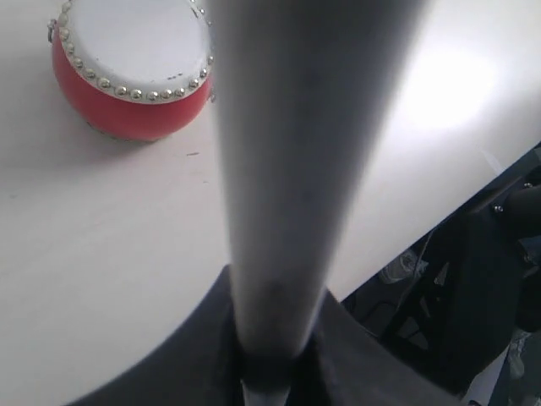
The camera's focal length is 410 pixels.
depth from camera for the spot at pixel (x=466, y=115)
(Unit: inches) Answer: about 23.4 in
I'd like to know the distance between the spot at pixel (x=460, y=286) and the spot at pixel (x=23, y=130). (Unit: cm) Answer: about 51.9 cm
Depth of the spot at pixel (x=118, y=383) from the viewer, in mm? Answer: about 63 mm
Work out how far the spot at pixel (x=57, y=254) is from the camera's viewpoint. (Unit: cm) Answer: about 36.5 cm
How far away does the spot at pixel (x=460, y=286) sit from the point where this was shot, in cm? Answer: about 52.9 cm
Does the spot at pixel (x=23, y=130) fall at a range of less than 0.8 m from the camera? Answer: yes
